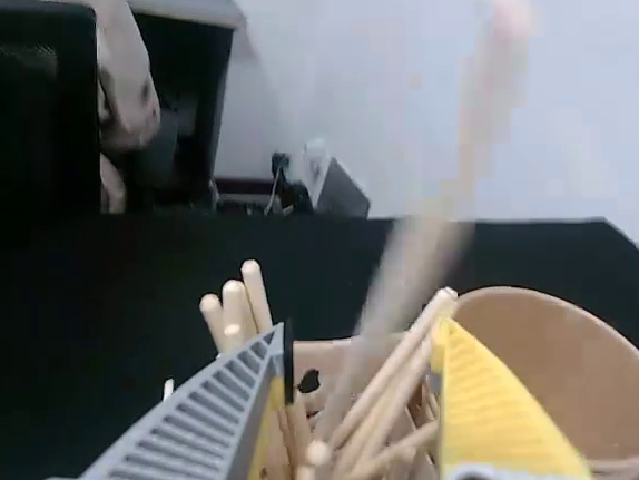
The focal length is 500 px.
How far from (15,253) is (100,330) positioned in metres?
0.107

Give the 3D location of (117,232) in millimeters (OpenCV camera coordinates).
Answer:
(-176, -7, 444)

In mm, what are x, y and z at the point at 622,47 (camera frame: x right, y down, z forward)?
(411, -261, 677)

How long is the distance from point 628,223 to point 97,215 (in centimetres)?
66.5

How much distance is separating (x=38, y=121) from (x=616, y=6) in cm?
72.4

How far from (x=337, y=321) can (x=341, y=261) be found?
3.39 inches

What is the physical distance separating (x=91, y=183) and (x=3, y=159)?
7.5 centimetres

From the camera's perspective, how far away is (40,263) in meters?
0.390

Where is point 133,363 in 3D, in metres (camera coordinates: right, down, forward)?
(-0.123, 0.081, 0.334)

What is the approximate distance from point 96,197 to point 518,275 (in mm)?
443

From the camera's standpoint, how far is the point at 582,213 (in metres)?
0.748

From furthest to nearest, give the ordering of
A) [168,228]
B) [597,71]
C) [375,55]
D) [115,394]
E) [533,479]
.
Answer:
[375,55] → [597,71] → [168,228] → [115,394] → [533,479]

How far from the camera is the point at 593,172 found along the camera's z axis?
72.6 centimetres

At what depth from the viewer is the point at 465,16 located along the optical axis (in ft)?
2.971

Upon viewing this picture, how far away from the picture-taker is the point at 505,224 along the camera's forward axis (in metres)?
0.620

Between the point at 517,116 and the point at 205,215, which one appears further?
the point at 517,116

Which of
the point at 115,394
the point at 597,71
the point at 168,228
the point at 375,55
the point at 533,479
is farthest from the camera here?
the point at 375,55

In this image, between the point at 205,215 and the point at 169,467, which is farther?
the point at 205,215

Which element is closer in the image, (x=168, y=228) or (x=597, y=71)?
(x=168, y=228)

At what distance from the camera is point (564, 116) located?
762 millimetres

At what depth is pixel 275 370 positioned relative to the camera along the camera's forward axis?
0.115 m

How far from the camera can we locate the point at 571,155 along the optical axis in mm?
757

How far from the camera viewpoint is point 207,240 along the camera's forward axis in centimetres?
46.2
